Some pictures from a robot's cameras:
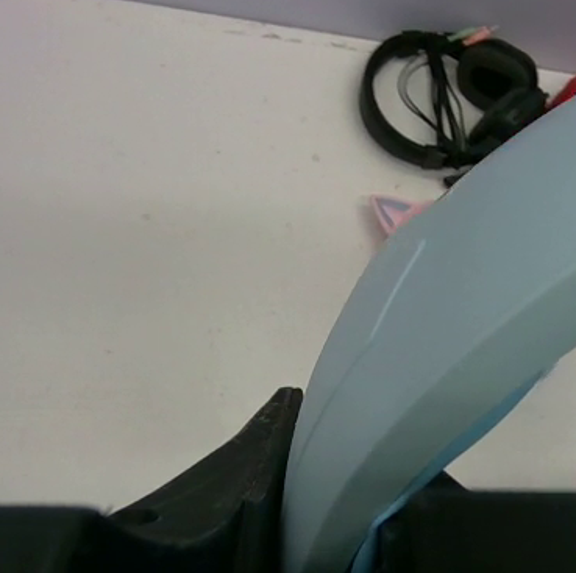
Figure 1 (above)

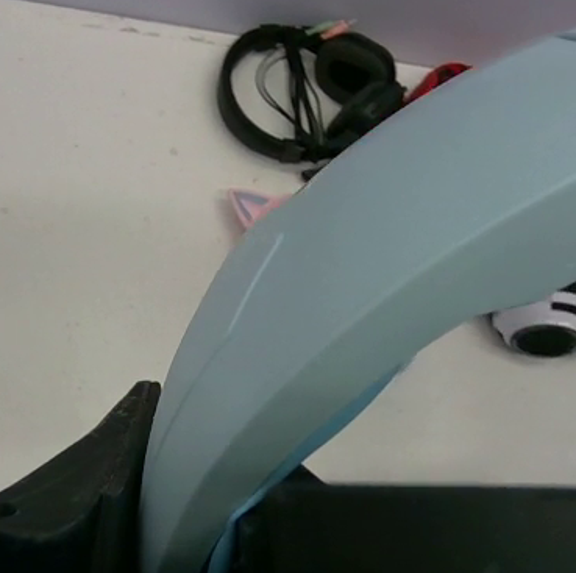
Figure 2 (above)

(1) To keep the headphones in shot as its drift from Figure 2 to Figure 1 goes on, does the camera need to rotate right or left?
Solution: Right.
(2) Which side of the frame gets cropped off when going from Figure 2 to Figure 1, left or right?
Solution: Right.
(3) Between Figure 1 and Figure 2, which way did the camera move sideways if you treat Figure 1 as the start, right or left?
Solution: Right.
